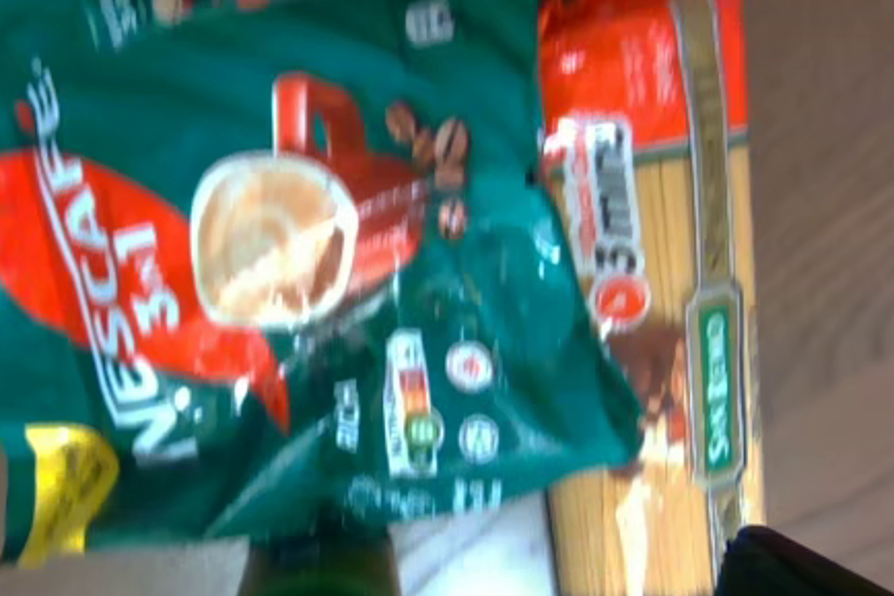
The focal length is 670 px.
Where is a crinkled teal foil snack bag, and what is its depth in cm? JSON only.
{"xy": [256, 256], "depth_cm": 20.0}
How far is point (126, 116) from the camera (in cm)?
19.4
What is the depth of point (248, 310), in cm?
20.4
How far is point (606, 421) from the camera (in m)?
0.216
